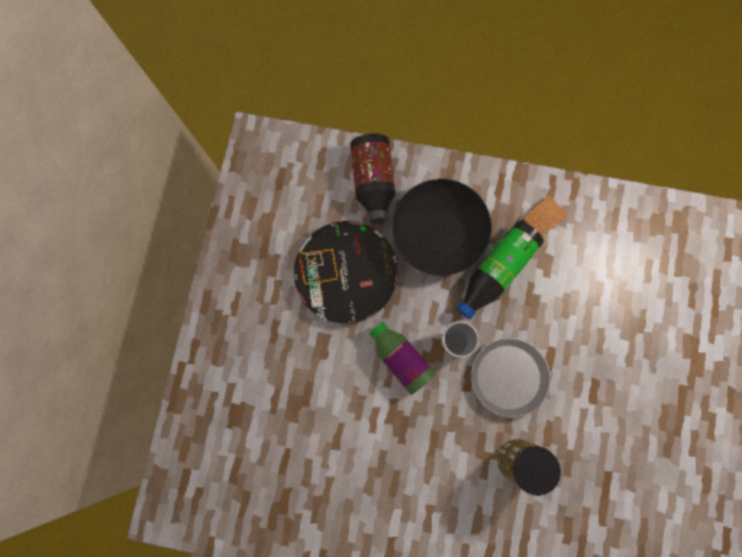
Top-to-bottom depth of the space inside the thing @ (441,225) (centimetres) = 5.0
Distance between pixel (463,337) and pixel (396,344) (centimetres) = 12.0
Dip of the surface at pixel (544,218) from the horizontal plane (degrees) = 0
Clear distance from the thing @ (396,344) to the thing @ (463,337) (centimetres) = 3.5
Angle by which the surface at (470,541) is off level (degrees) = 0
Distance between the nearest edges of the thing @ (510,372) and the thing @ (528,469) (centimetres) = 3.4
